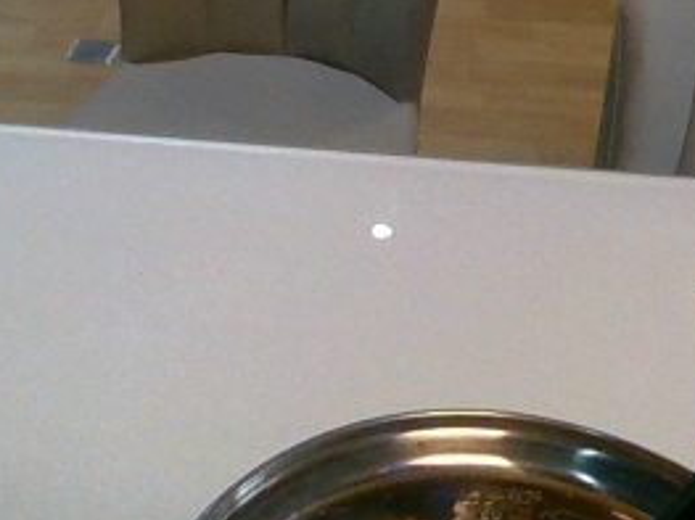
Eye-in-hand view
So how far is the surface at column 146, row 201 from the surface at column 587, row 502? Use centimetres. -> It comes to 43.6 cm.
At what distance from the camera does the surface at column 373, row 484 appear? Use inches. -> 15.0 in.
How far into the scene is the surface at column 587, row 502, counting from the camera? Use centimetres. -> Depth: 38.9 cm.
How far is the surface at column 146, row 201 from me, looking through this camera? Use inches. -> 29.1 in or so.
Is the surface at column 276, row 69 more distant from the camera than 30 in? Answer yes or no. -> Yes
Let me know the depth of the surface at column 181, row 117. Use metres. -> I'd estimate 1.433 m.
